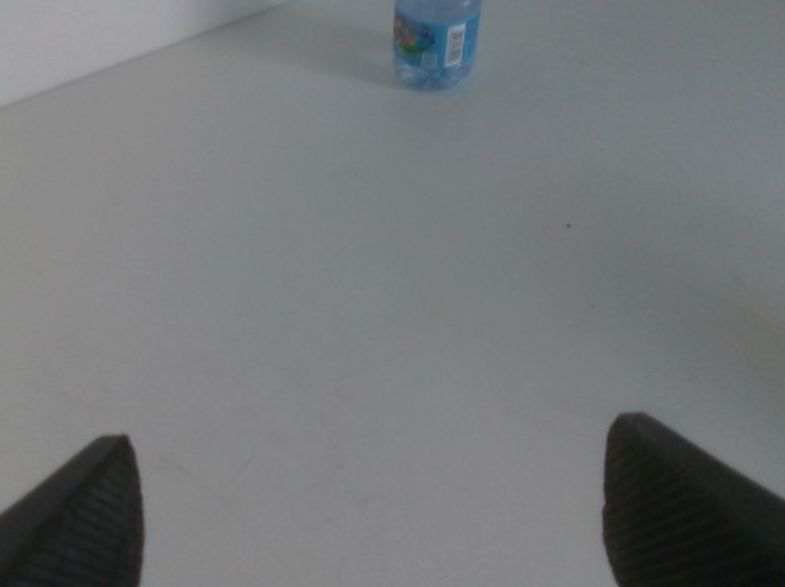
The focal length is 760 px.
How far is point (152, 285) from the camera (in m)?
0.48
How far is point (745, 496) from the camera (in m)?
0.09
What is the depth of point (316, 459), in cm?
40.5
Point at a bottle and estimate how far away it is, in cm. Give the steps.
Pixel: (436, 4)
Endpoints: (394, 35), (476, 35)
Apparent size = 476 − 394 = 82 px
True size ≈ 6.2 cm
Depth = focal length × true size / apparent size = 760 × 6.2 / 82 = 57.5 cm
